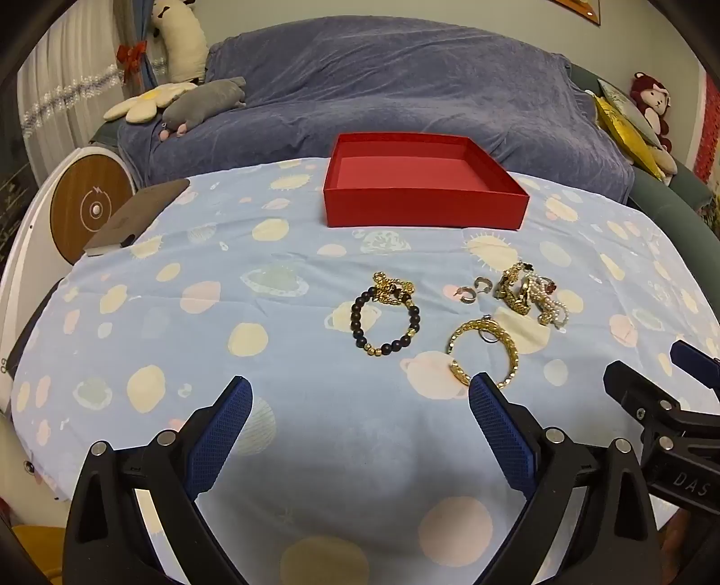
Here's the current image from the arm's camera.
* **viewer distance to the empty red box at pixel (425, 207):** 28.9 centimeters
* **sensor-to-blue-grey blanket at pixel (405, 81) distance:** 91.8 centimeters
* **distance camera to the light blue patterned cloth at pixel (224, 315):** 22.8 centimeters
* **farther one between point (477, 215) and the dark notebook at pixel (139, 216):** the dark notebook at pixel (139, 216)
